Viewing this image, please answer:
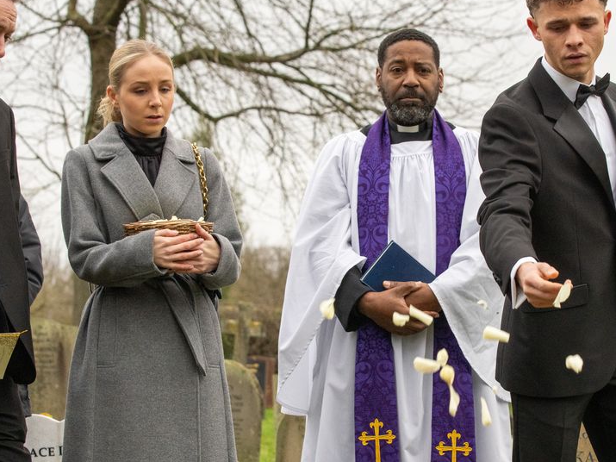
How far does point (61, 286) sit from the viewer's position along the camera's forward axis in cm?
3172

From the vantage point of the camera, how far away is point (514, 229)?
11.7ft

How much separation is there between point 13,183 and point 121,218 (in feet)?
1.53

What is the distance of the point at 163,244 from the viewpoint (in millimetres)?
4299

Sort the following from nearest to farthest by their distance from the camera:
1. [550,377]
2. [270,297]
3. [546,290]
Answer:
[546,290] < [550,377] < [270,297]

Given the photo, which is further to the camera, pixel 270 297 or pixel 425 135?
pixel 270 297

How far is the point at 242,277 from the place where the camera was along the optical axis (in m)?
34.3

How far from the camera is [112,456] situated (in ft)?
14.4

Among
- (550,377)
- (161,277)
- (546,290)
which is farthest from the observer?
(161,277)

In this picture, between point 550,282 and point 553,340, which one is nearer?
point 550,282

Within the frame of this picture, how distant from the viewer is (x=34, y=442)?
572cm

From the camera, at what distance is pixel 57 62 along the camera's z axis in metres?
14.1

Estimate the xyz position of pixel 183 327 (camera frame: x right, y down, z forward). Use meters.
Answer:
(-0.47, 0.36, 4.45)

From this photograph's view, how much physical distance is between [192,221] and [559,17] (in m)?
1.54

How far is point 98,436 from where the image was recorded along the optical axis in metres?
4.41

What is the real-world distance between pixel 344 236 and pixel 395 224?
0.71 ft

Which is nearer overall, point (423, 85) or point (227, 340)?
point (423, 85)

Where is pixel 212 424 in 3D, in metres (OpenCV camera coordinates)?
(-0.36, 0.73, 4.47)

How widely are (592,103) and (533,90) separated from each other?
21 cm

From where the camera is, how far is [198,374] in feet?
14.7

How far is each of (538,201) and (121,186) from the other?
1.64m

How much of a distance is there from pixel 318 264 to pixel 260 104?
995 cm

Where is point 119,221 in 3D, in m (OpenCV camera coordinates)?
(-0.74, -0.04, 4.59)
